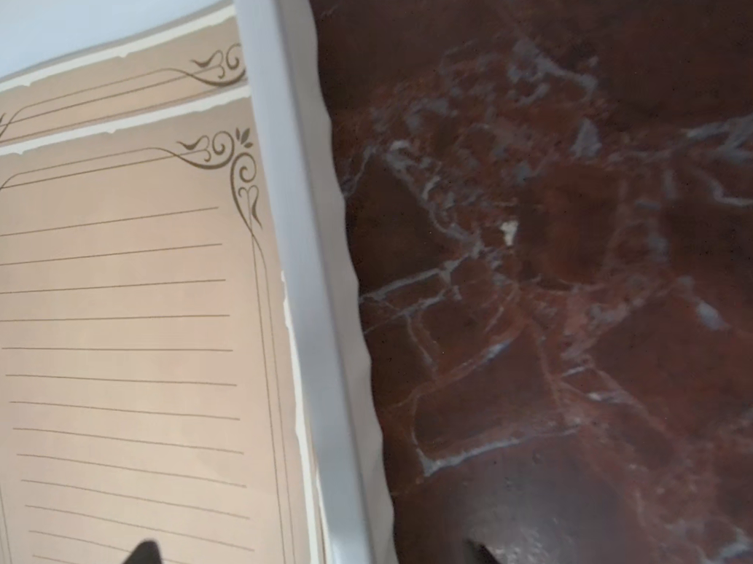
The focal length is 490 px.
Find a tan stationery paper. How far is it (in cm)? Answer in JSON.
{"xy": [164, 68], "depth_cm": 17.4}
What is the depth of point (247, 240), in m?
0.169
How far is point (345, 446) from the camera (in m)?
0.093
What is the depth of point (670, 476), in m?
0.135
